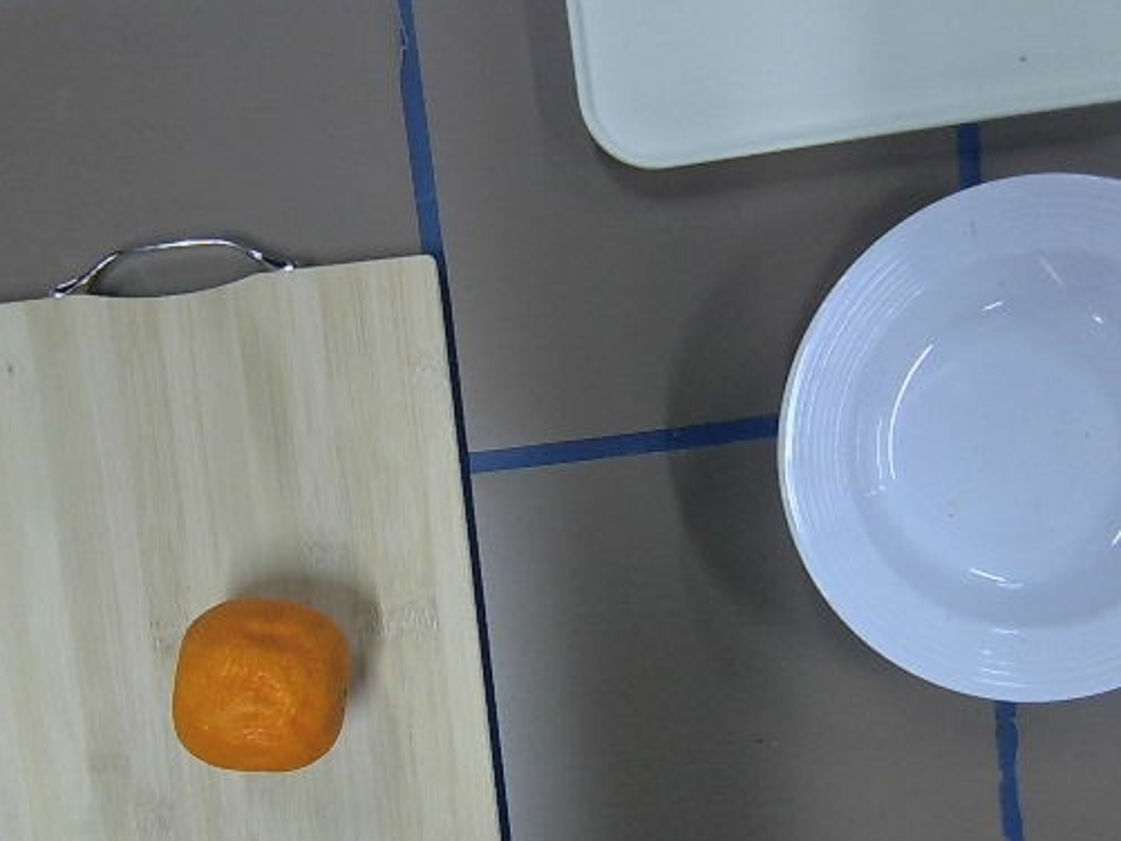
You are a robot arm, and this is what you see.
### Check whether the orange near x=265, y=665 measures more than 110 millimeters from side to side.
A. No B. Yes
A.

